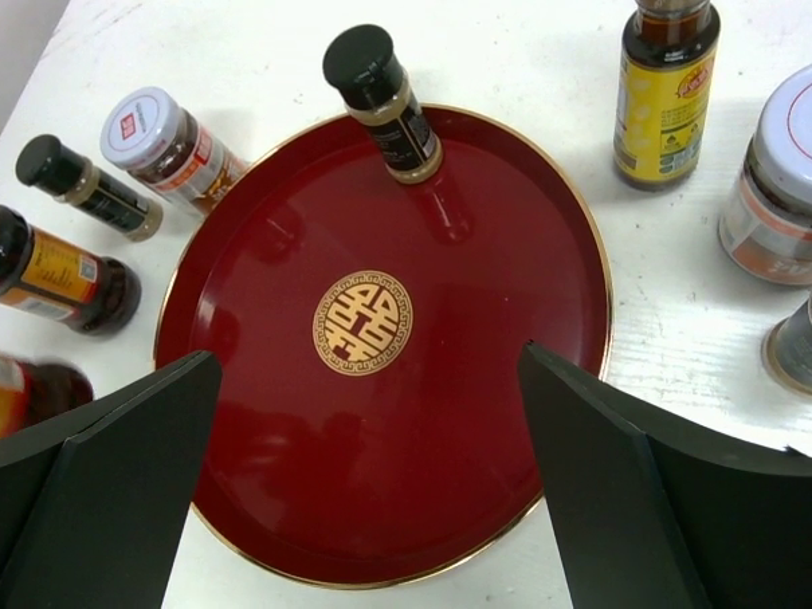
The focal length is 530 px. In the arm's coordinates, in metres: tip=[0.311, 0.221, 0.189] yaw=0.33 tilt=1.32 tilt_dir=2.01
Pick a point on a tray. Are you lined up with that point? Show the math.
Tray: pixel (365, 307)
Going straight down, the gripper lands at: (494, 442)
Error right in the image: about -0.075 m
Error up in the image: about 0.090 m
Image right, in the arm's axes = (cos(yaw), sin(yaw)) = (cos(0.33), sin(0.33)) = (0.946, 0.324)
Image up, in the arm's axes = (-sin(yaw), cos(yaw)) = (-0.324, 0.946)
Move = error right * image right + error up * image up = -0.075 * (0.946, 0.324) + 0.090 * (-0.324, 0.946) = (-0.100, 0.061) m
Goal = tip + move = (0.311, 0.221) + (-0.100, 0.061) = (0.211, 0.282) m
Length of the move = sqrt((-0.100)^2 + 0.061^2) = 0.117 m
Lined up (within 0.02 m)? 0.117 >= 0.02, so no
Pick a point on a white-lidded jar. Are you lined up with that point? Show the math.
White-lidded jar: pixel (150, 138)
Going straight down, the gripper lands at: (494, 442)
Error right in the image: about -0.185 m
Error up in the image: about 0.191 m
Image right, in the arm's axes = (cos(yaw), sin(yaw)) = (cos(0.33), sin(0.33)) = (0.946, 0.324)
Image up, in the arm's axes = (-sin(yaw), cos(yaw)) = (-0.324, 0.946)
Move = error right * image right + error up * image up = -0.185 * (0.946, 0.324) + 0.191 * (-0.324, 0.946) = (-0.237, 0.121) m
Goal = tip + move = (0.311, 0.221) + (-0.237, 0.121) = (0.074, 0.342) m
Length of the move = sqrt((-0.237)^2 + 0.121^2) = 0.266 m
Lined up (within 0.02 m)? 0.266 >= 0.02, so no
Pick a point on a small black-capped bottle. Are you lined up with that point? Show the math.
Small black-capped bottle: pixel (363, 69)
Going straight down, the gripper lands at: (494, 442)
Error right in the image: about -0.027 m
Error up in the image: about 0.175 m
Image right, in the arm's axes = (cos(yaw), sin(yaw)) = (cos(0.33), sin(0.33)) = (0.946, 0.324)
Image up, in the arm's axes = (-sin(yaw), cos(yaw)) = (-0.324, 0.946)
Move = error right * image right + error up * image up = -0.027 * (0.946, 0.324) + 0.175 * (-0.324, 0.946) = (-0.082, 0.157) m
Goal = tip + move = (0.311, 0.221) + (-0.082, 0.157) = (0.229, 0.378) m
Length of the move = sqrt((-0.082)^2 + 0.157^2) = 0.177 m
Lined up (within 0.02 m)? 0.177 >= 0.02, so no
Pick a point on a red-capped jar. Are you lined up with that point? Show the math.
Red-capped jar: pixel (11, 263)
Going straight down, the gripper lands at: (494, 442)
Error right in the image: about -0.280 m
Error up in the image: about 0.116 m
Image right, in the arm's axes = (cos(yaw), sin(yaw)) = (cos(0.33), sin(0.33)) = (0.946, 0.324)
Image up, in the arm's axes = (-sin(yaw), cos(yaw)) = (-0.324, 0.946)
Move = error right * image right + error up * image up = -0.280 * (0.946, 0.324) + 0.116 * (-0.324, 0.946) = (-0.302, 0.019) m
Goal = tip + move = (0.311, 0.221) + (-0.302, 0.019) = (0.009, 0.240) m
Length of the move = sqrt((-0.302)^2 + 0.019^2) = 0.303 m
Lined up (within 0.02 m)? 0.303 >= 0.02, so no
